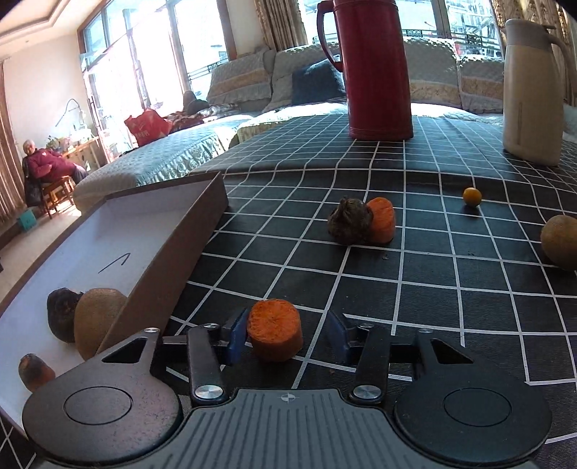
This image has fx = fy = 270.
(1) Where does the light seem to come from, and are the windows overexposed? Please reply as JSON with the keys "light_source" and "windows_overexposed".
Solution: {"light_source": "daylight through the windows", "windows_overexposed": true}
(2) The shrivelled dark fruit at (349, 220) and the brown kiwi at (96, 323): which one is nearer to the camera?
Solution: the brown kiwi
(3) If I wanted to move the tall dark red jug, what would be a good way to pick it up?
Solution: Hold it by its side handle and keep it upright in case there is liquid inside.
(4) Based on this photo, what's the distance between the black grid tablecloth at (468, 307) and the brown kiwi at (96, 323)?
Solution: roughly 9.4 inches
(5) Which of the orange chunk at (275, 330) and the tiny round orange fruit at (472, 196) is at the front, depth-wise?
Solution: the orange chunk
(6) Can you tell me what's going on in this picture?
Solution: A black gripper is positioned around a small orange piece on a dark, grid-patterned table, with other round items, a box and two tall jugs nearby, in a bright room with sofas and a seated person in the background.
